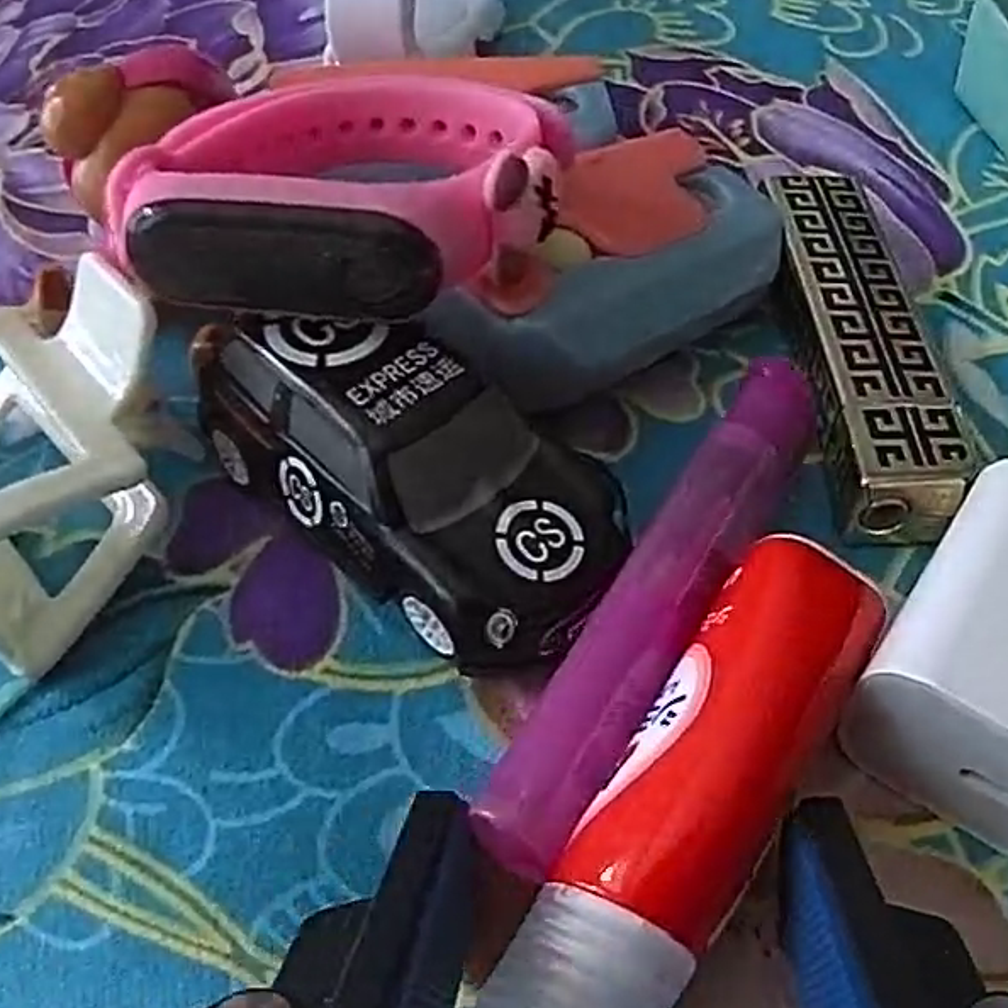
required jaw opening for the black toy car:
3.2 cm
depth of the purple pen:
14.2 cm
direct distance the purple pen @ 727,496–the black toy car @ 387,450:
4.6 cm
